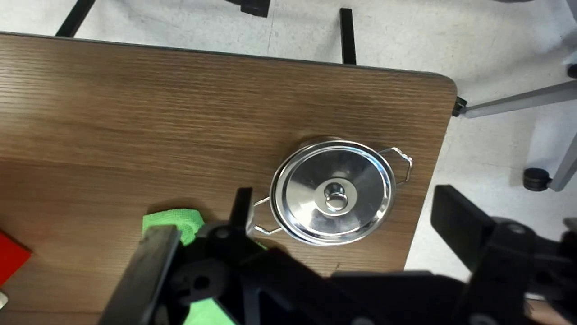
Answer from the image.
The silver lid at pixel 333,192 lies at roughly 11.6 in from the camera.
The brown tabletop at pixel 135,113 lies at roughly 11.0 in from the camera.
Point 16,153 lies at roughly 11.7 in from the camera.
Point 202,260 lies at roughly 4.0 in from the camera.
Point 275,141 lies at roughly 11.4 in from the camera.
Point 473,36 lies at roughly 36.8 in from the camera.
